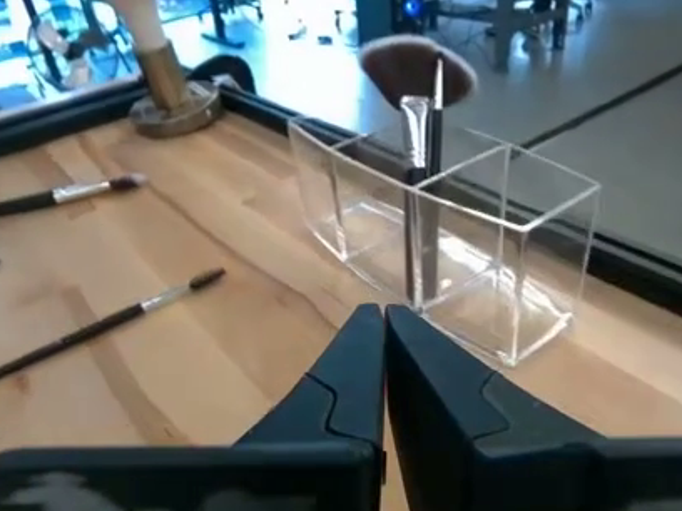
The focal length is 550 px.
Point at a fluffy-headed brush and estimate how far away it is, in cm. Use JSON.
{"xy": [396, 67], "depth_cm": 31.0}
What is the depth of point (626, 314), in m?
0.28
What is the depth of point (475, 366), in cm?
7.7
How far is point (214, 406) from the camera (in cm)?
25.8
